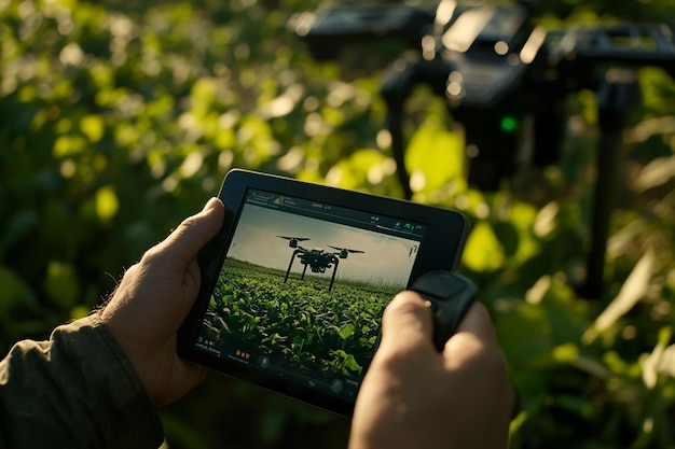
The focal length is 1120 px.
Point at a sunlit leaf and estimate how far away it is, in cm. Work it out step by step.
Location: (624, 297)
Edges: (588, 342), (653, 255)
Span in the image = √((653 − 588)² + (342 − 255)²) = 109 px
Actual span ≈ 11.9 cm
Distance from the camera = focal length × actual span ÷ span in the image = 1120 × 11.9 ÷ 109 = 122.3 cm
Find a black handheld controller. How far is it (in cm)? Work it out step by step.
Location: (445, 300)
Edges: (442, 350), (443, 270)
Span in the image = √((443 − 442)² + (350 − 270)²) = 80 px
Actual span ≈ 5.4 cm
Distance from the camera = focal length × actual span ÷ span in the image = 1120 × 5.4 ÷ 80 = 75.6 cm
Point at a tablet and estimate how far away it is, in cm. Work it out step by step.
Location: (307, 282)
Edges: (184, 358), (456, 211)
Span in the image = √((456 − 184)² + (358 − 211)²) = 309 px
Actual span ≈ 24.3 cm
Distance from the camera = focal length × actual span ÷ span in the image = 1120 × 24.3 ÷ 309 = 88.1 cm
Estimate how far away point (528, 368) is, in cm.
111.1
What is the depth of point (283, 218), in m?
0.906
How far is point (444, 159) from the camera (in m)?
1.413
